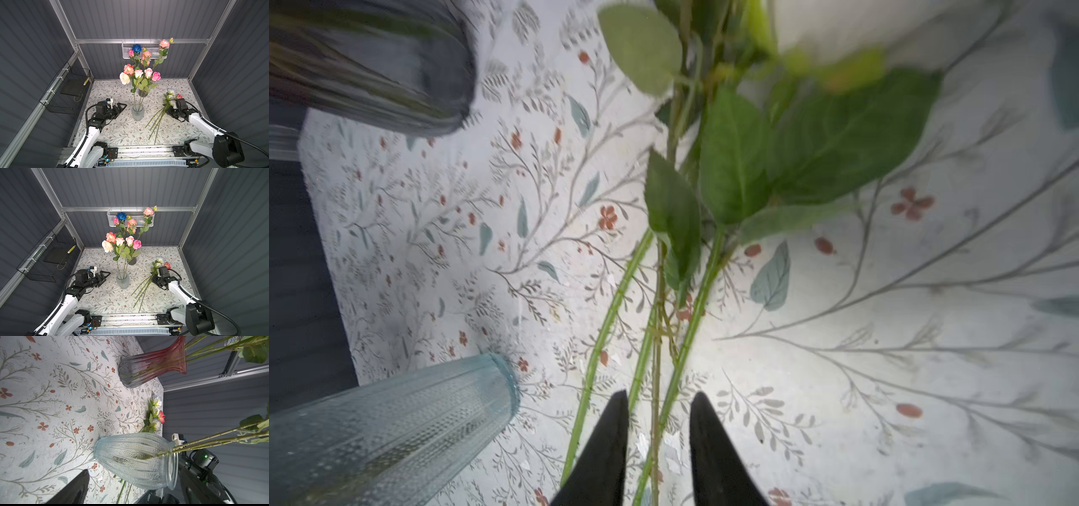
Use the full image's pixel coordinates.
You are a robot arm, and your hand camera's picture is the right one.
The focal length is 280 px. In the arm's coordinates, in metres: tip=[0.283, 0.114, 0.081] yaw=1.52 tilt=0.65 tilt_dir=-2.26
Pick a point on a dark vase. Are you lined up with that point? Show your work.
Dark vase: at (369, 65)
Where the gripper would land if lowered vertically: (724, 332)
Gap right in the image ≈ -0.221 m
Gap up in the image ≈ 0.153 m
Image right, in the arm's axes = (cos(yaw), sin(yaw)) = (cos(1.52), sin(1.52)) = (0.051, 0.999)
Image up, in the arm's axes = (-sin(yaw), cos(yaw)) = (-0.999, 0.051)
Move = gap right · image right + gap up · image up = -0.221 · (0.051, 0.999) + 0.153 · (-0.999, 0.051) = (-0.164, -0.213) m
Target = tip + move = (0.283, 0.114) + (-0.164, -0.213) = (0.119, -0.099) m
Distance to move = √((-0.164)² + (-0.213)²) = 0.269 m
Lined up (within 0.02 m)? 0.269 ≥ 0.02, so no
